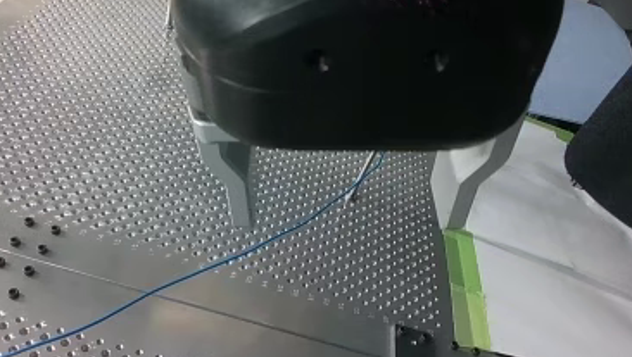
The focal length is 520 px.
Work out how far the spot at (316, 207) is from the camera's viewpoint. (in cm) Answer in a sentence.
The camera is separated from the spot at (316, 207) by 76.1 centimeters.

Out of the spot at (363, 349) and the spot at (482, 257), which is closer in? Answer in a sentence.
Depth-wise, of the spot at (363, 349) and the spot at (482, 257), the nearer is the spot at (363, 349).

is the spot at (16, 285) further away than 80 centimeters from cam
No.

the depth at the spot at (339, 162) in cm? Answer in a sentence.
Seen from the camera, the spot at (339, 162) lies at a depth of 85.3 centimeters.

